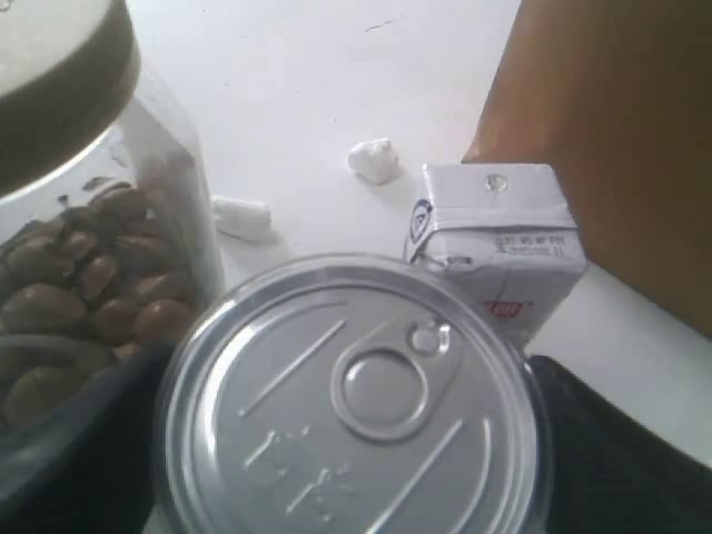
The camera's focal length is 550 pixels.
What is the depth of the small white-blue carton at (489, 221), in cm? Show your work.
Real size ≈ 5.6 cm
Opposite edges: (423, 170), (572, 287)
Size in pixels = √((572 − 423)² + (287 − 170)²) = 189 px
Distance = focal length × real size / size in pixels = 550 × 5.6 / 189 = 16.3 cm
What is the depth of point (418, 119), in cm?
34.7
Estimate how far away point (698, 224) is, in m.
0.231
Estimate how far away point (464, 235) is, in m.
0.157
